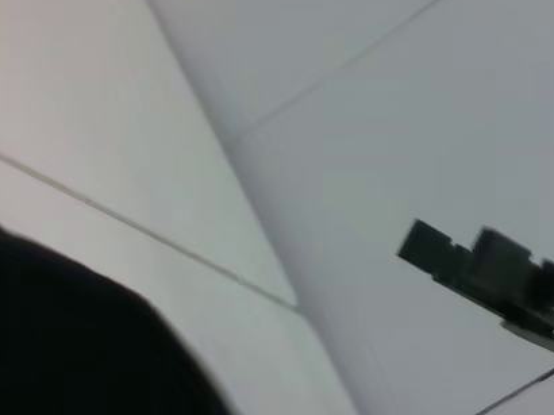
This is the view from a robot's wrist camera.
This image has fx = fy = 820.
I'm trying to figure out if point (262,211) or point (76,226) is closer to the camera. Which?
Of point (76,226) and point (262,211), the one nearer the lens is point (76,226).

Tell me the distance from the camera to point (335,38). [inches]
Seen from the camera, point (335,38) lies at a depth of 32.8 inches.

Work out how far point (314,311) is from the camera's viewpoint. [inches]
From the viewpoint of this photo, point (314,311) is 30.5 inches away.

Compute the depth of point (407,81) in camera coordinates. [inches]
The camera depth at point (407,81) is 31.2 inches.

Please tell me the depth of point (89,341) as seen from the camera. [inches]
From the viewpoint of this photo, point (89,341) is 14.3 inches away.

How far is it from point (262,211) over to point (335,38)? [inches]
The real-world distance between point (262,211) and point (335,38) is approximately 7.5 inches.

